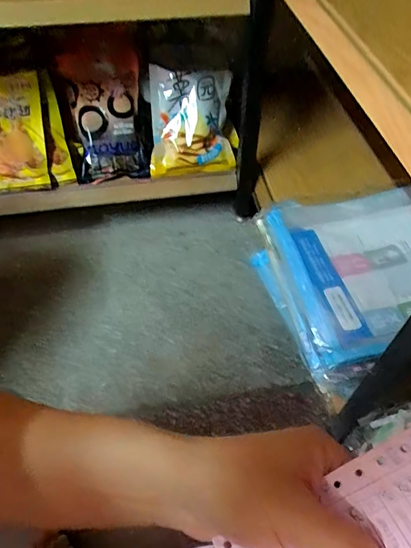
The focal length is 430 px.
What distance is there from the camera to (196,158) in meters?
0.848

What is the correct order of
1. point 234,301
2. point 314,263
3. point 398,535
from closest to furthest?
point 398,535
point 314,263
point 234,301

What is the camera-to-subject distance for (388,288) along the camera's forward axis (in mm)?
600

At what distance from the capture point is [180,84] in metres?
0.836

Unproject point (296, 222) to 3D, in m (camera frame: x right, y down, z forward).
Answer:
(0.132, -0.074, 0.617)

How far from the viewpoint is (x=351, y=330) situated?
0.523 metres

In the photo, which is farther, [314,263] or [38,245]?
[38,245]

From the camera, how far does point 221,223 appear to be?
91.9cm

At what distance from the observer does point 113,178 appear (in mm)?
858

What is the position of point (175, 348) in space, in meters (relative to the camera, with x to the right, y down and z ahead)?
(-0.054, 0.135, 0.772)

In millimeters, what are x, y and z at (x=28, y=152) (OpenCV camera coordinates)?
(-327, -224, 790)

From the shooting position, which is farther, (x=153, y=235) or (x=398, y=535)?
(x=153, y=235)

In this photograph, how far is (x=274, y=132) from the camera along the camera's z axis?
85.0cm

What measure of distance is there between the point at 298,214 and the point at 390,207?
0.459 feet

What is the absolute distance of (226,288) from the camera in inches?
32.65

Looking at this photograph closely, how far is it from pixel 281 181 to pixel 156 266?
1.055 ft

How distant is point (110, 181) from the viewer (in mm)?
851

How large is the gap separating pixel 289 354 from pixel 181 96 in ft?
1.733

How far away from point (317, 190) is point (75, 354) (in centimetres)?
59.3

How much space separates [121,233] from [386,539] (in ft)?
2.455

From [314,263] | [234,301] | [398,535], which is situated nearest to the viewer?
[398,535]

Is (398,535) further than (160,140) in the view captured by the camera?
No

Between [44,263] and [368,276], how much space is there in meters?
0.617
